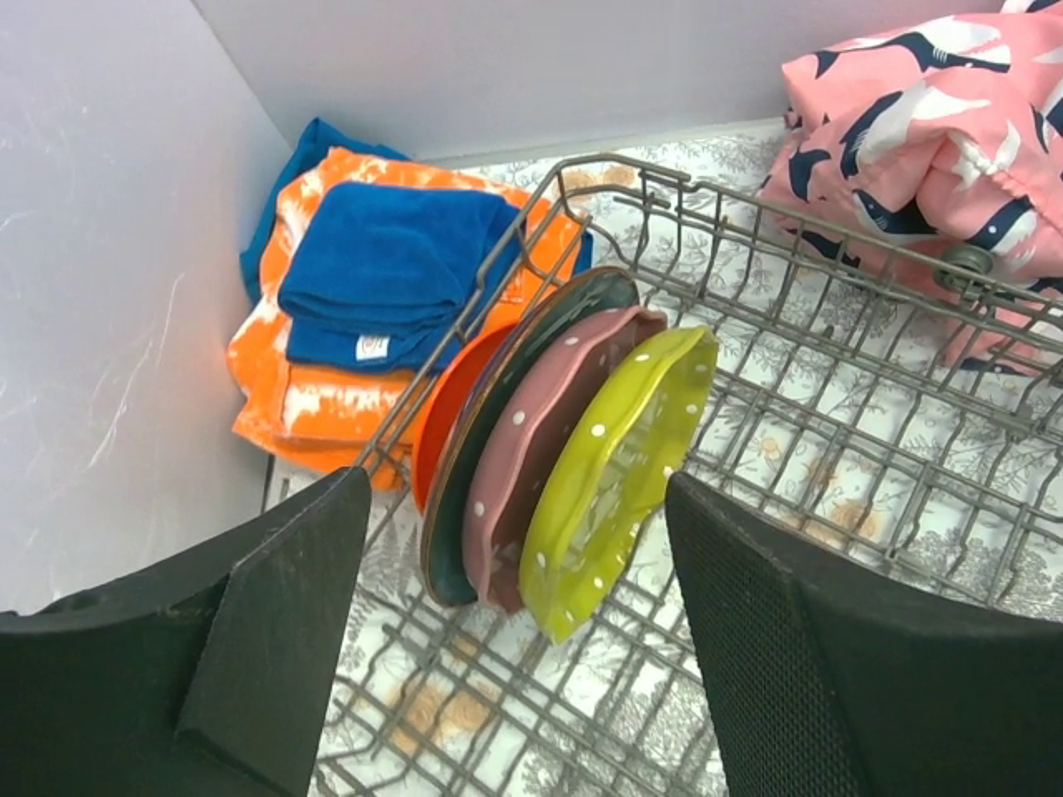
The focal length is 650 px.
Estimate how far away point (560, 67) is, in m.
0.534
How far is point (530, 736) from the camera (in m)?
0.406
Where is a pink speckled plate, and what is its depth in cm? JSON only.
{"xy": [548, 405], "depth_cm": 29.2}
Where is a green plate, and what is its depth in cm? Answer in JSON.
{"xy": [658, 372], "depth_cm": 29.6}
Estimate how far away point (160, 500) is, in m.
0.443
